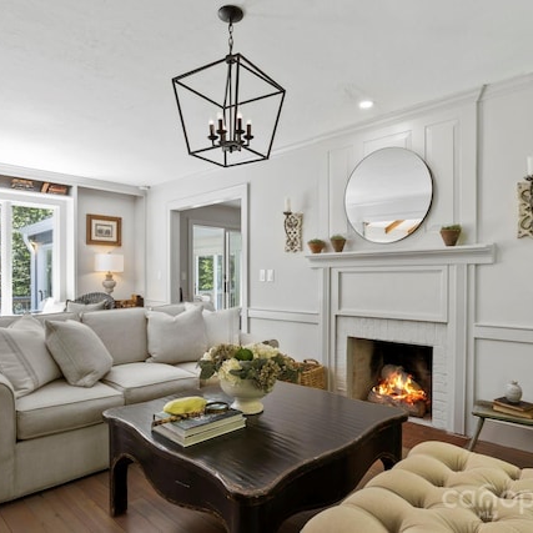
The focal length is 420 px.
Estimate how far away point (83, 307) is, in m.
3.367
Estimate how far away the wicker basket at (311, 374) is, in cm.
351.6
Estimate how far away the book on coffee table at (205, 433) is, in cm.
170.9
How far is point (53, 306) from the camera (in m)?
5.250
